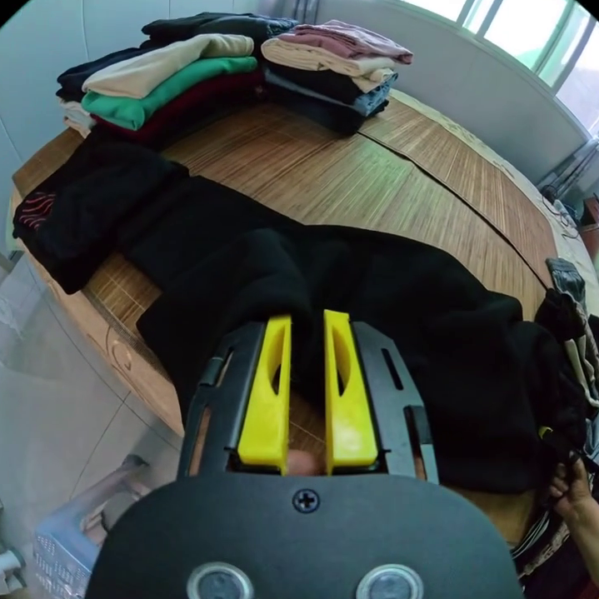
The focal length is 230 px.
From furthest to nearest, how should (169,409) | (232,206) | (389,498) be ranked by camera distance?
(232,206) → (169,409) → (389,498)

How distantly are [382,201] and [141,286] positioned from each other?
44.9 cm

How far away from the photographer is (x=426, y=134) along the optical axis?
678 millimetres

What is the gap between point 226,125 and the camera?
483 mm

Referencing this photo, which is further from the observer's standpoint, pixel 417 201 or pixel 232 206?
pixel 417 201

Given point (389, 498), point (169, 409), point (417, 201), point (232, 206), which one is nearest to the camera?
point (389, 498)

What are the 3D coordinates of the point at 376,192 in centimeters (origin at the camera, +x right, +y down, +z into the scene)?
(15.7, -22.5, 44.5)

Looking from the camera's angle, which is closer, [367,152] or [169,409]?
[169,409]

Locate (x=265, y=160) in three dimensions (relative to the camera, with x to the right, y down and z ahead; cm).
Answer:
(-7.1, -28.5, 43.2)

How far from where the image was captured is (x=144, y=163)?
290mm

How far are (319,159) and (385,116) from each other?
497 mm

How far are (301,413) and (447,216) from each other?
0.523 metres

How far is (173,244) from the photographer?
0.963ft

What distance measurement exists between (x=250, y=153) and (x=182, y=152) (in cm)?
14.9

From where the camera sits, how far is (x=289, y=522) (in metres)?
0.037

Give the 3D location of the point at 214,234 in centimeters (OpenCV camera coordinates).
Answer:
(-11.9, -9.2, 31.2)

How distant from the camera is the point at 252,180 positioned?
39.9cm

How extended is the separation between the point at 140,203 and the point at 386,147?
60.6cm

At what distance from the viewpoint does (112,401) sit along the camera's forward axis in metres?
0.596

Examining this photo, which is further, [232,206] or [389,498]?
[232,206]

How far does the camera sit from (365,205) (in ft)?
1.374

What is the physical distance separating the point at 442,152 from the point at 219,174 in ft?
2.431

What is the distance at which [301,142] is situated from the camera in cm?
48.3
